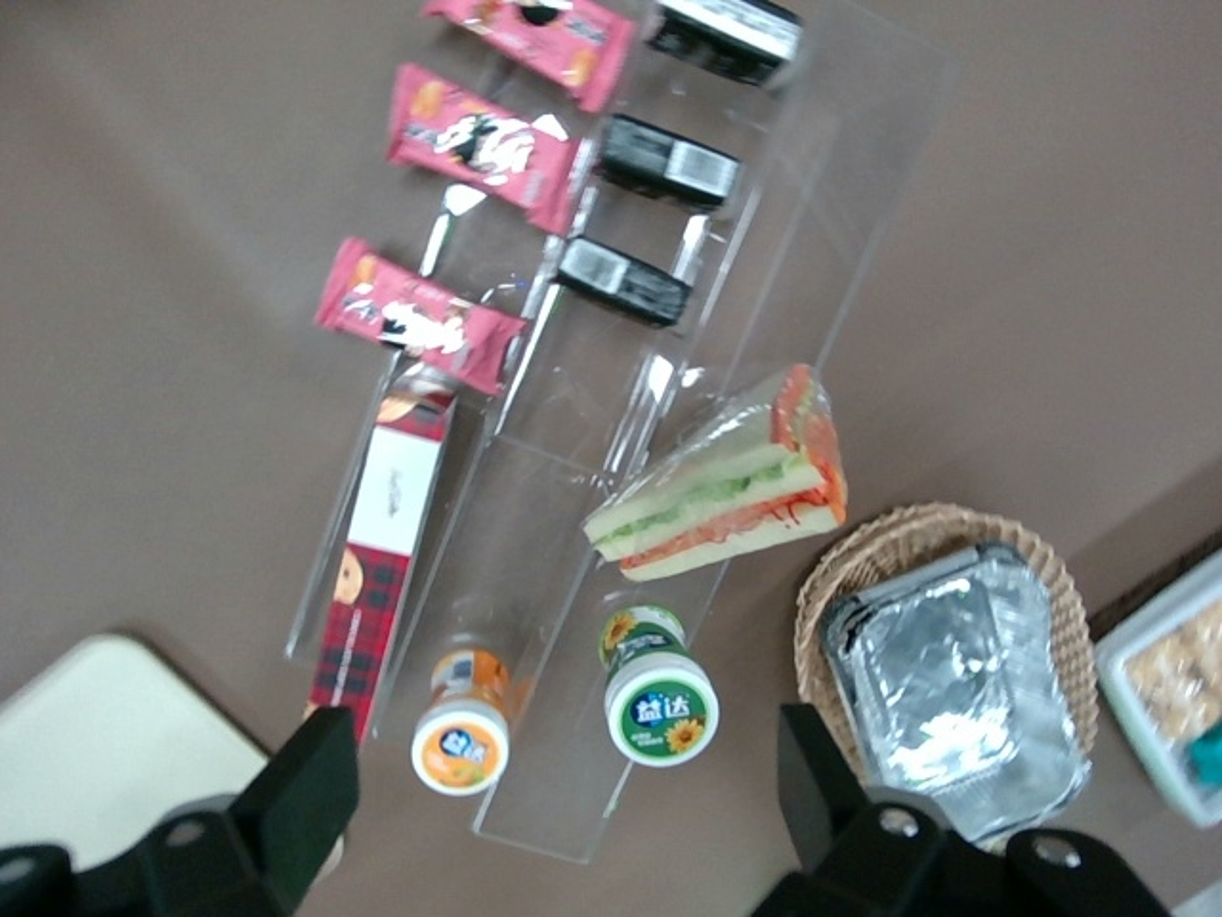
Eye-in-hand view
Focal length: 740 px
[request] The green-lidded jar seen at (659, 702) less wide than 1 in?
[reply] no
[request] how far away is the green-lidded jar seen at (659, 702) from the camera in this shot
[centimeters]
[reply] Around 35.7 cm.
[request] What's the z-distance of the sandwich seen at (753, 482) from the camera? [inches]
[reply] I'd estimate 12.8 in.
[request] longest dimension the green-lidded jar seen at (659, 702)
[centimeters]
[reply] Maybe 8.9 cm.
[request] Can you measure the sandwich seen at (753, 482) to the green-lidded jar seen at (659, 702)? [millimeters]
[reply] roughly 120 mm
